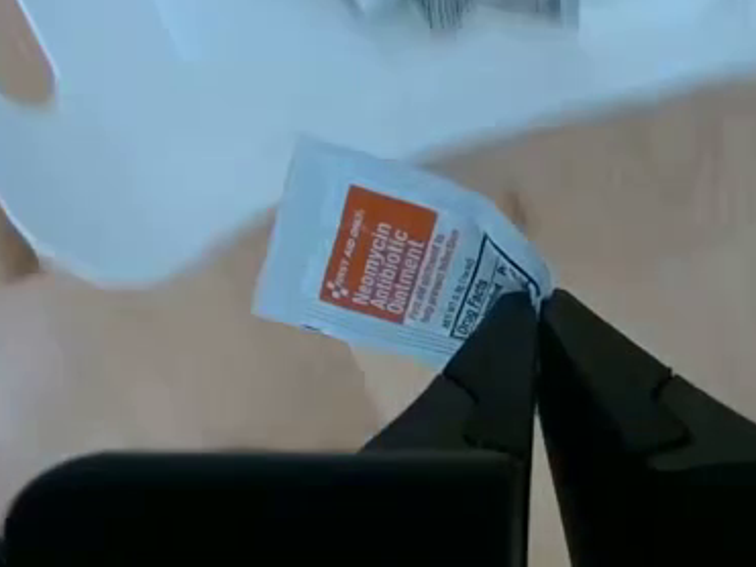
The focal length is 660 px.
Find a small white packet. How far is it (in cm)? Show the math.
Location: (396, 251)
Opposite edges: (387, 348), (435, 177)
Apparent size = √((435 − 387)² + (348 − 177)²) = 178 px
True size ≈ 3.4 cm
Depth = focal length × true size / apparent size = 660 × 3.4 / 178 = 12.6 cm
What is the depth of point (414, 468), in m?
0.034
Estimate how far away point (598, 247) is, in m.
0.220
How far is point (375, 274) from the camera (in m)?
0.122
